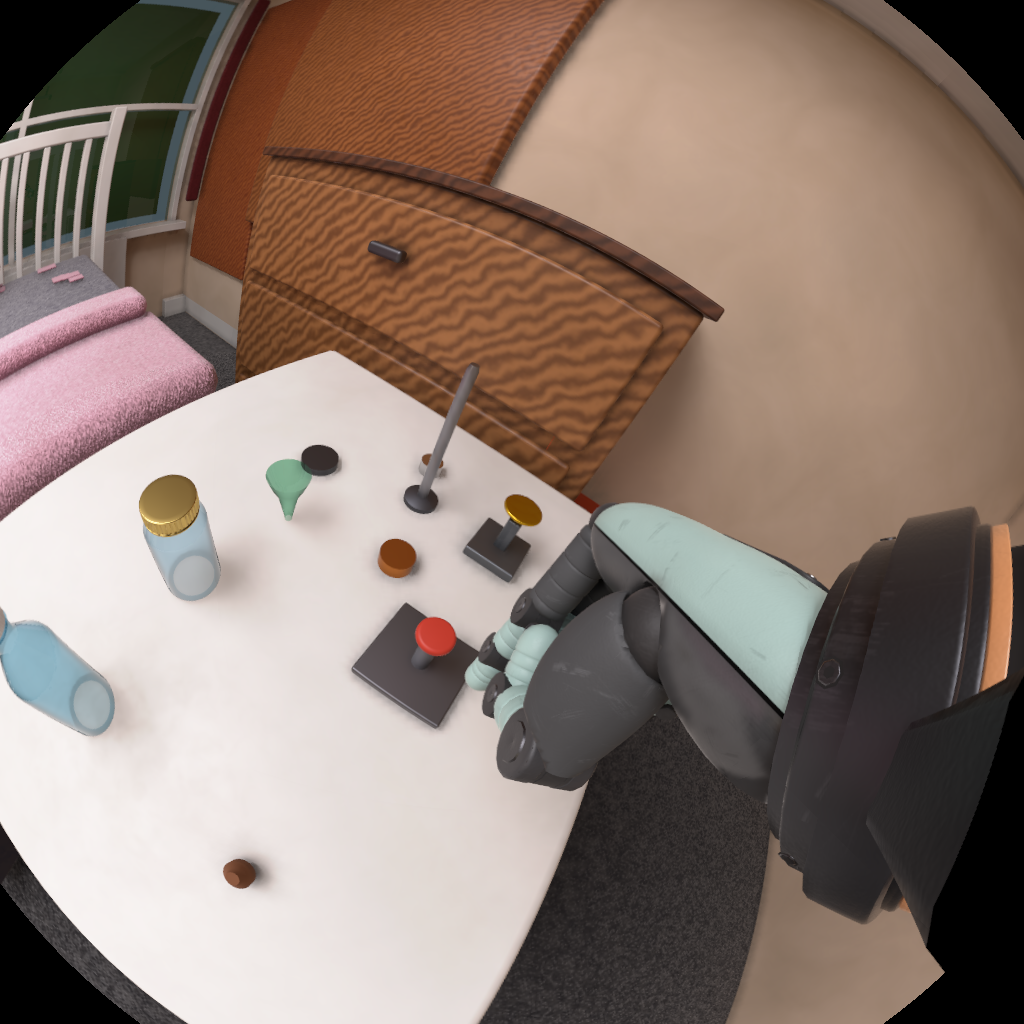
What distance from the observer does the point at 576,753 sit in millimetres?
74

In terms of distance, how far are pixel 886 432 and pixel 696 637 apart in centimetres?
146.4

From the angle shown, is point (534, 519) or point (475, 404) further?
point (475, 404)

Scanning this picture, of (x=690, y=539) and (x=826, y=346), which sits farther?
(x=826, y=346)

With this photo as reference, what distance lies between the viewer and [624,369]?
0.642 meters

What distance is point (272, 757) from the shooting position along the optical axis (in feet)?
0.839

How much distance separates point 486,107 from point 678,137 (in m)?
0.590

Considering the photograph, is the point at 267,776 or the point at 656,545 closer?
the point at 656,545

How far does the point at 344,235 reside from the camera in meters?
0.673

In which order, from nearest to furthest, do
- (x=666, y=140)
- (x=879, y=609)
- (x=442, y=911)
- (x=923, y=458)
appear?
(x=879, y=609)
(x=442, y=911)
(x=666, y=140)
(x=923, y=458)

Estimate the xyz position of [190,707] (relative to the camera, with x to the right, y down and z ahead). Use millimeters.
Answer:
(-312, 190, 241)

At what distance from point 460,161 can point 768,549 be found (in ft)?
5.669

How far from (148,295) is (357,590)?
292.9 centimetres

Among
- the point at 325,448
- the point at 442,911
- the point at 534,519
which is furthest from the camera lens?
the point at 325,448

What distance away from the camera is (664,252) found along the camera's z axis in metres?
0.875

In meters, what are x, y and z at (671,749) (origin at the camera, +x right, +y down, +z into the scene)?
(0.633, 0.942, 1.218)

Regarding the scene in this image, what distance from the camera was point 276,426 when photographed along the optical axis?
53.9cm

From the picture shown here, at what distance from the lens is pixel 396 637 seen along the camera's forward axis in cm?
39.6

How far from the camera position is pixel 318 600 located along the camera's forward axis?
39.3 centimetres

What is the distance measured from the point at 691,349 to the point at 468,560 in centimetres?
95.1

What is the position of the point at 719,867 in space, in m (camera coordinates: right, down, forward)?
(0.812, 1.391, 0.862)

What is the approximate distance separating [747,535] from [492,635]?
1.386m

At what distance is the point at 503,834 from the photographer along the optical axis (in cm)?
29.3
